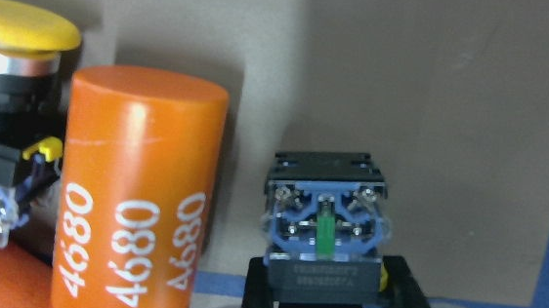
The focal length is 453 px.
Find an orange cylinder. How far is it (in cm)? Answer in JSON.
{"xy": [137, 208], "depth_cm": 12.9}
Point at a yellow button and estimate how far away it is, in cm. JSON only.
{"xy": [14, 43], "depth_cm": 13.1}
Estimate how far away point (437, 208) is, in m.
0.175
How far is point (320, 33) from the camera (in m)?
0.160
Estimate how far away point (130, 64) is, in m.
0.164
